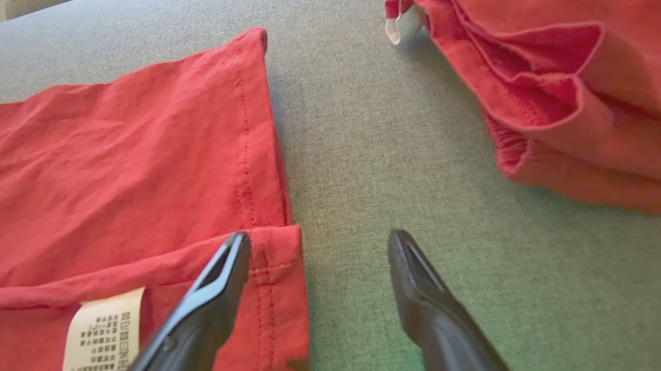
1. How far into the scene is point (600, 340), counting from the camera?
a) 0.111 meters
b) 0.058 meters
a
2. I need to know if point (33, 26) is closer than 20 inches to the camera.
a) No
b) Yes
b
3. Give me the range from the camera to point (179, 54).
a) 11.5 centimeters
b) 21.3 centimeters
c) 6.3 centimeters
b
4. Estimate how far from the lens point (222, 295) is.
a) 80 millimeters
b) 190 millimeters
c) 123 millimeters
a
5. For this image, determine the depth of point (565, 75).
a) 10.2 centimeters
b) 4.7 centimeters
a
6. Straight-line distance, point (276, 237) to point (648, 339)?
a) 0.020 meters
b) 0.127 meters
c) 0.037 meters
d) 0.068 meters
b
